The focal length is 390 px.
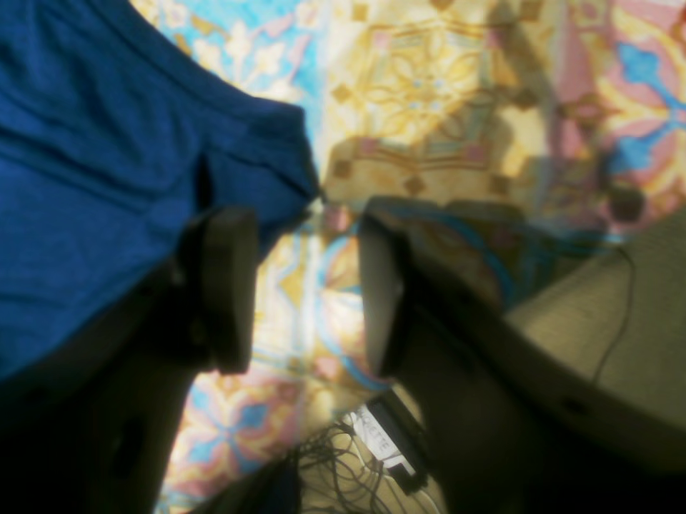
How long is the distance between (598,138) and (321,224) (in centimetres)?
11.4

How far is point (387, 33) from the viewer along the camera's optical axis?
17.1 centimetres

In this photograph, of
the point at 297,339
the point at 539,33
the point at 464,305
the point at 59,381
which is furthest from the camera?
the point at 297,339

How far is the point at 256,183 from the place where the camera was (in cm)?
19.0

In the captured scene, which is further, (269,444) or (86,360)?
(269,444)

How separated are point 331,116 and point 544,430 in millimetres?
155

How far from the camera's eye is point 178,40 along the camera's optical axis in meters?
0.19

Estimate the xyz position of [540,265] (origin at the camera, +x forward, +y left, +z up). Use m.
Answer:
(0.168, -0.079, -0.003)

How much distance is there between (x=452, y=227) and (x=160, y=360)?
13.3 centimetres

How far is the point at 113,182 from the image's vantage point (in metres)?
0.21

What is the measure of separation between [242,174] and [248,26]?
69 mm

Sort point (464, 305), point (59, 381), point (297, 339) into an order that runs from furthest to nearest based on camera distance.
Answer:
point (297, 339), point (464, 305), point (59, 381)

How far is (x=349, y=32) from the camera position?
0.17m

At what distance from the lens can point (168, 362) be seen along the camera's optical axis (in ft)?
0.26

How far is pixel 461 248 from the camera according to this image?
0.17 metres

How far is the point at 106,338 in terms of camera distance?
0.07 metres

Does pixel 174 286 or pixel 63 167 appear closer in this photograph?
pixel 174 286

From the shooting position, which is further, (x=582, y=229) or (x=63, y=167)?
(x=63, y=167)

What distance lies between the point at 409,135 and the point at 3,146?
241 mm

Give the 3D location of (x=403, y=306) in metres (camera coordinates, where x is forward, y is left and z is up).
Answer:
(0.091, -0.013, -0.011)

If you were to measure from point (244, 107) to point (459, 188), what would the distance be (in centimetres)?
10.7

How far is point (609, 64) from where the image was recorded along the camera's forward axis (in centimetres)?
15.8

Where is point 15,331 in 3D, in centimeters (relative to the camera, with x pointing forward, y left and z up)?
(23.6, 21.7, -5.0)
